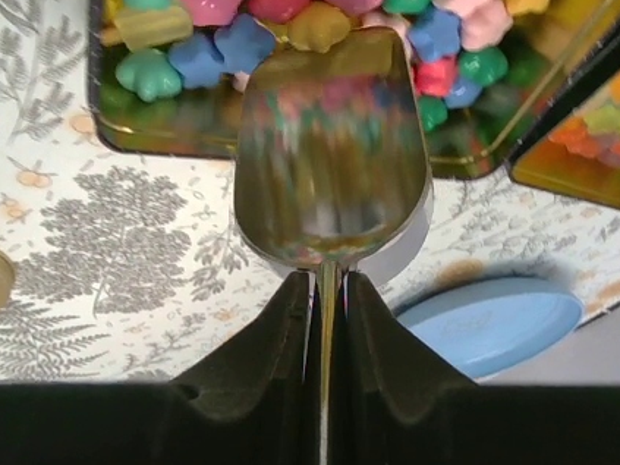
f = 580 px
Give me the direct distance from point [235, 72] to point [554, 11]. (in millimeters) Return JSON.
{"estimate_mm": 129}
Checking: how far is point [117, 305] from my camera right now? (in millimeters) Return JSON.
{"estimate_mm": 402}
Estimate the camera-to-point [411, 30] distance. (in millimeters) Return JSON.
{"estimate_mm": 226}
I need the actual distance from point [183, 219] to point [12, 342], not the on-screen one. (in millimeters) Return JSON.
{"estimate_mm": 185}
